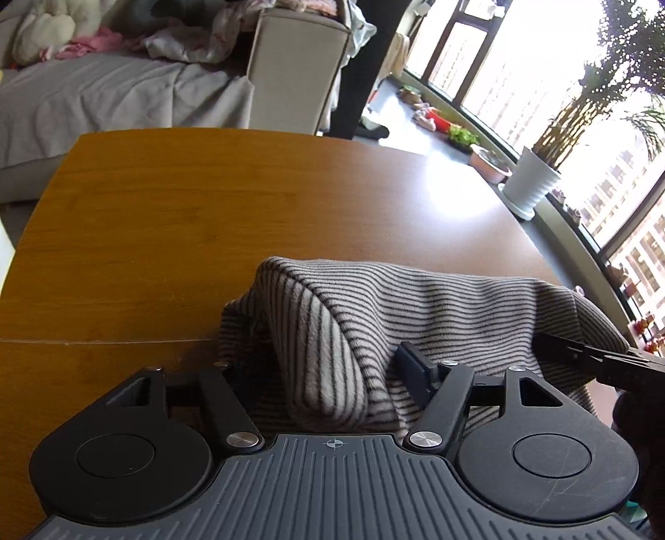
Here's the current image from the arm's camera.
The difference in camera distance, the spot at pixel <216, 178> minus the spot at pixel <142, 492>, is 22 cm.
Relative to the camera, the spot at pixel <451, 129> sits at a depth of 220 cm.
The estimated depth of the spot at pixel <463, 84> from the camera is 243 cm.
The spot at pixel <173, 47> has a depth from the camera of 61 cm.
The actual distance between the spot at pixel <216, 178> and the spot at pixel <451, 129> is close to 248 cm.
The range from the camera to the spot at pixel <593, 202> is 146 cm.
